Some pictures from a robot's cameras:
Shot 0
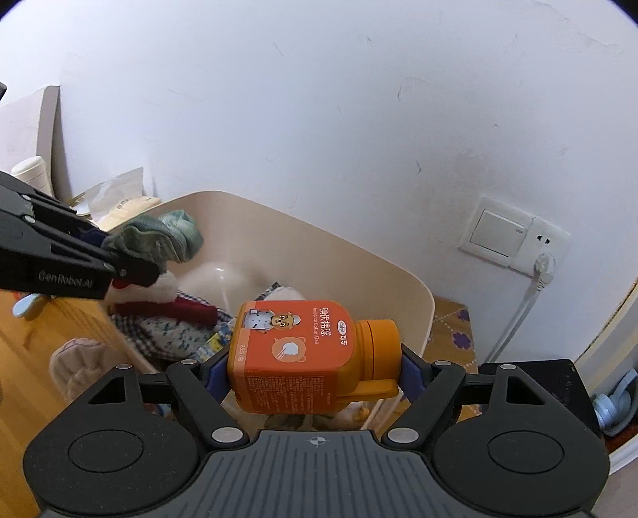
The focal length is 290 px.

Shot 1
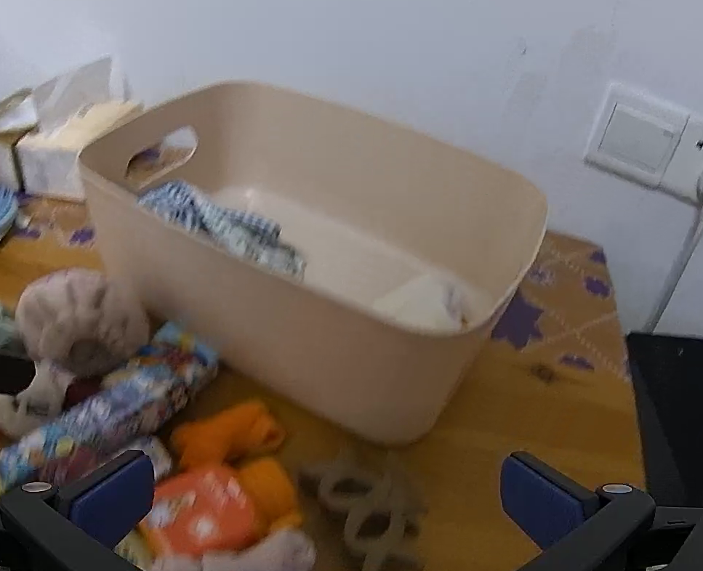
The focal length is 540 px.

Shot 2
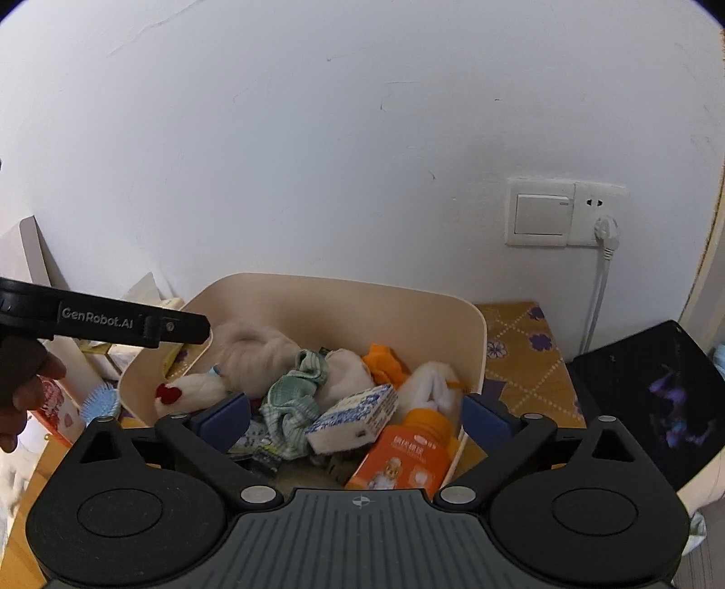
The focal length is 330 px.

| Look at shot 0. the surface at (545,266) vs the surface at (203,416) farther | The surface at (545,266) |
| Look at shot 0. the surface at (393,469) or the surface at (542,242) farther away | The surface at (542,242) |
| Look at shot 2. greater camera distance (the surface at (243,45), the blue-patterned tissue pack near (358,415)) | The surface at (243,45) |
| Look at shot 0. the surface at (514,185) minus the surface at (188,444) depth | 22.7 cm |
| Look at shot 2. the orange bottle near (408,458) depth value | 18.5 cm |
